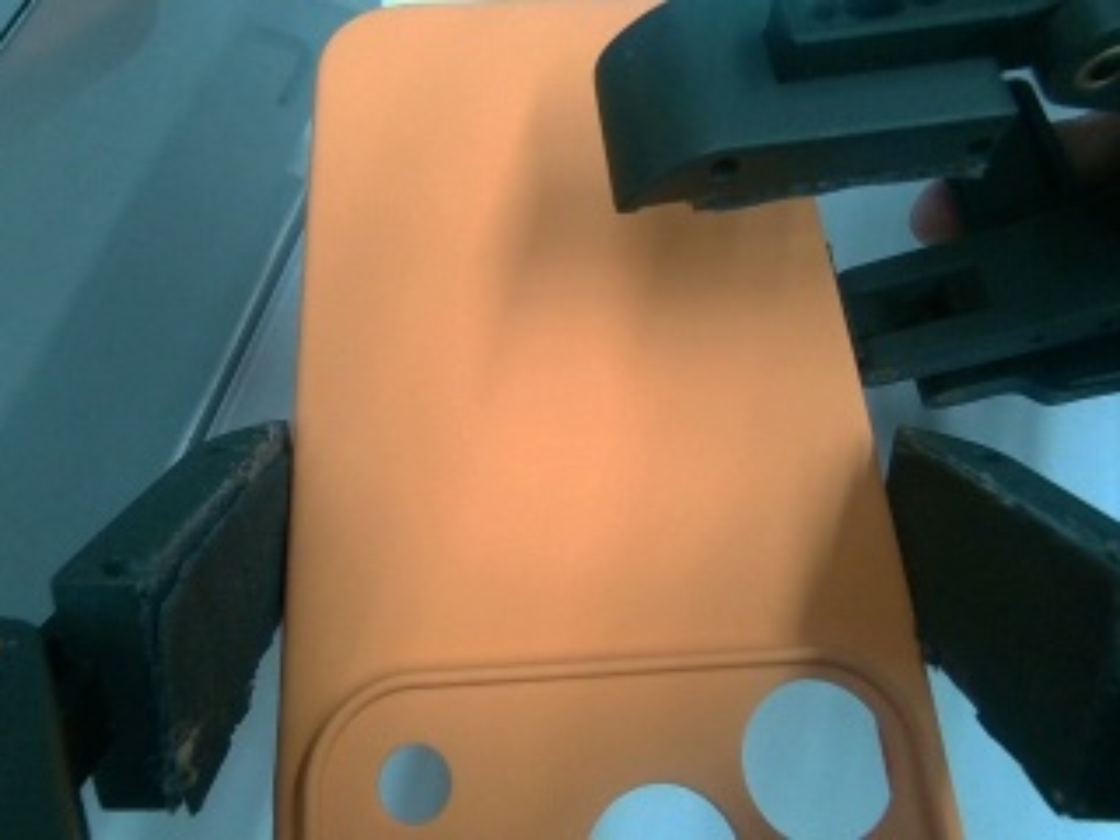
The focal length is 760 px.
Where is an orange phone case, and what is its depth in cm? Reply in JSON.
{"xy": [596, 551], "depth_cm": 8.1}
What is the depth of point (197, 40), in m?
0.20
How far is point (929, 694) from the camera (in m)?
0.08
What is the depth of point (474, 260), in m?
0.09
